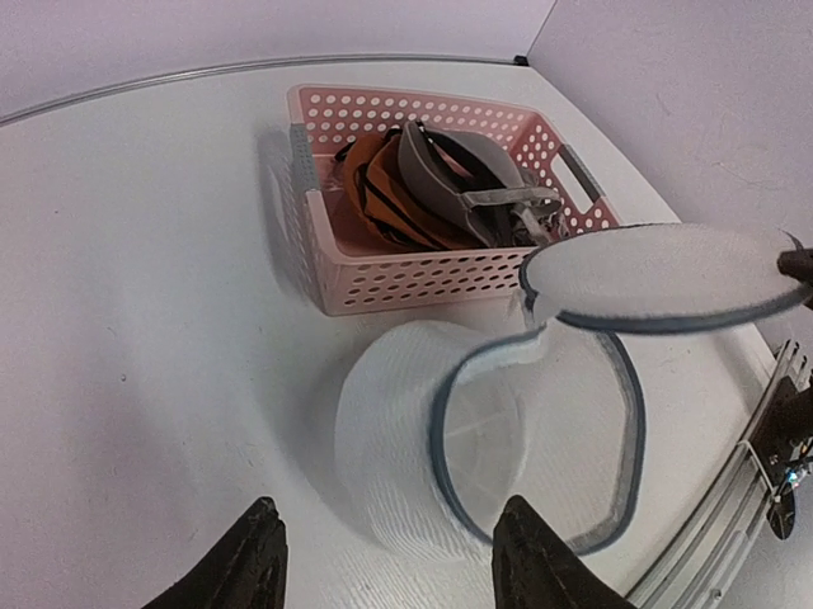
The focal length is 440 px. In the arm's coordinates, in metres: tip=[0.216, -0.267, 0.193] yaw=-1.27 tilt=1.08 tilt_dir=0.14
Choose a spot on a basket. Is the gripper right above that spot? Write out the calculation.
Basket: at (365, 278)
Going straight down, the gripper lands at: (307, 544)
Error right in the image ≈ 0.017 m
Error up in the image ≈ 0.166 m
Image right, in the arm's axes = (cos(yaw), sin(yaw)) = (cos(-1.27), sin(-1.27)) = (0.296, -0.955)
Image up, in the arm's axes = (-sin(yaw), cos(yaw)) = (0.955, 0.296)
Move = error right * image right + error up * image up = 0.017 * (0.296, -0.955) + 0.166 * (0.955, 0.296) = (0.164, 0.033) m
Goal = tip + move = (0.216, -0.267) + (0.164, 0.033) = (0.380, -0.234) m
Length of the move = sqrt(0.164^2 + 0.033^2) = 0.167 m
Lined up (within 0.02 m)? 0.167 >= 0.02, so no
